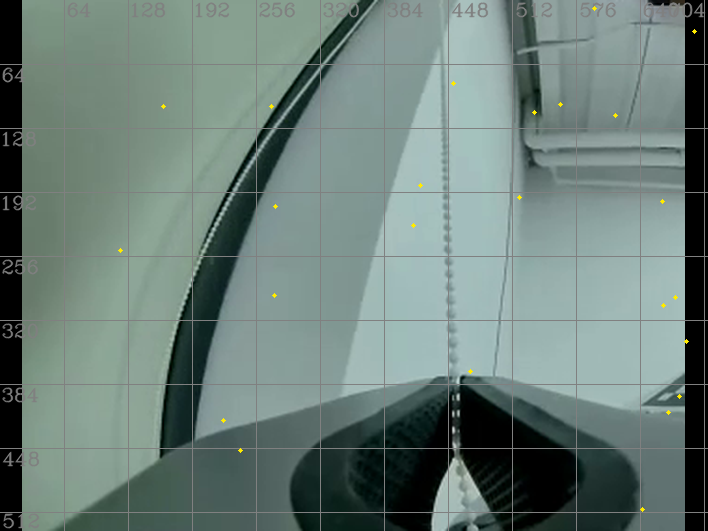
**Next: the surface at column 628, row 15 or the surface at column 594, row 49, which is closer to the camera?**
The surface at column 628, row 15

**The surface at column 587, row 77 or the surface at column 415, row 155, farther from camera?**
The surface at column 587, row 77

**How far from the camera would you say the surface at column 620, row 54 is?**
About 77.4 cm

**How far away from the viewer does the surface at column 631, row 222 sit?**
About 114.0 cm

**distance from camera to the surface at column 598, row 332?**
About 112.3 cm

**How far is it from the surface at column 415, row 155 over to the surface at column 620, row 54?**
About 161.4 cm

